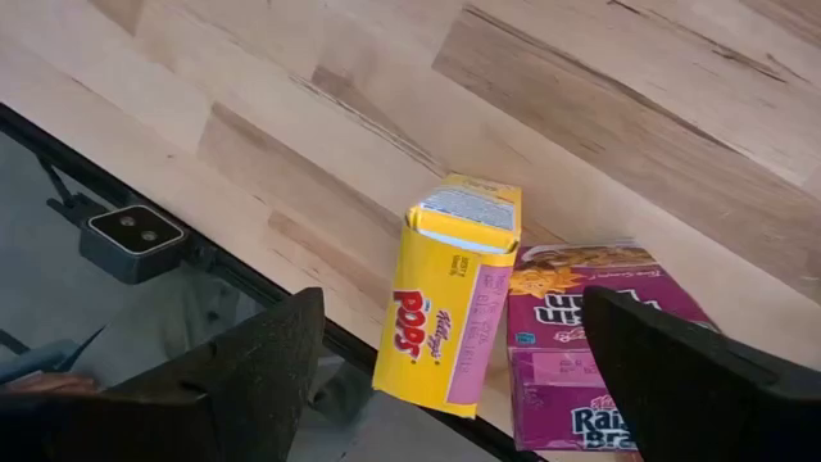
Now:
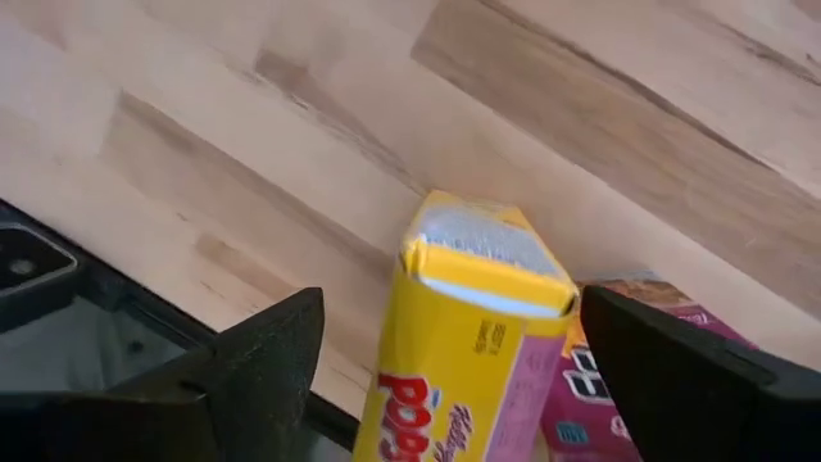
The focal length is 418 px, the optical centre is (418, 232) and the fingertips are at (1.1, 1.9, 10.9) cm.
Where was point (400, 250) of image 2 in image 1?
[406, 213]
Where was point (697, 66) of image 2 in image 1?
[671, 67]
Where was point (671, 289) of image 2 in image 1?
[643, 253]
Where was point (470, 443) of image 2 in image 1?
[450, 335]
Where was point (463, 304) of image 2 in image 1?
[443, 245]
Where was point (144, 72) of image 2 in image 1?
[230, 87]
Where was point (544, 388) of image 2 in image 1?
[497, 300]
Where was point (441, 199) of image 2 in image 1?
[454, 180]
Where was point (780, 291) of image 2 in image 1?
[750, 258]
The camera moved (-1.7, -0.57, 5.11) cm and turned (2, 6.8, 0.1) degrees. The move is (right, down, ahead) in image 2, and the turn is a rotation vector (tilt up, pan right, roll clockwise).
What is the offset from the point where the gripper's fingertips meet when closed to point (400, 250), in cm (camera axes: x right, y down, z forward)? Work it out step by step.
In image 1: (406, 213)
Lens distortion: small
With the camera's turn undone = (406, 213) rotated by (-2, -6.8, -0.1) degrees = (356, 228)
Disparity in x = 356 - 400 = -44 px
Pixels from centre = 356 - 418 = -62 px
Depth = (focal length * move right - pixels from centre * move ahead) / disparity = (418 * (-1.7) - (-62) * 5.11) / (-44) = (-710.6 - (-316.82)) / (-44) = -393.78 / (-44) = 8.9 cm
Right of the camera = (x - centre x) * depth / focal length = (400 - 418) * 8.9 / 418 = -0.4 cm
Down from the camera = (y - centre y) * depth / focal length = (250 - 232) * 8.9 / 418 = 0.4 cm
Offset = (right, down, depth) - fingertips = (-0.4, 0.4, 8.9) - (1.1, 1.9, 10.9) = (-1.5, -1.5, -2.0) cm
Between the fingers? no
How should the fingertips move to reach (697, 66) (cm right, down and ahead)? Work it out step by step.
In image 1: (671, 67)
Lens distortion: small
With the camera's turn undone = (671, 67) rotated by (-2, -6.8, -0.1) degrees = (605, 93)
Disparity in x = 605 - 697 = -92 px
Pixels from centre = 605 - 418 = 187 px
Depth = (focal length * move right - pixels from centre * move ahead) / disparity = (418 * (-1.7) - 187 * 5.11) / (-92) = (-710.6 - 955.57) / (-92) = -1666.17 / (-92) = 18.1 cm
Right of the camera ~ 12.2 cm
Down from the camera ~ -7.3 cm
Offset = (right, down, depth) - fingertips = (12.2, -7.3, 18.1) - (1.1, 1.9, 10.9) = (11.1, -9.2, 7.2) cm
Between the fingers? no
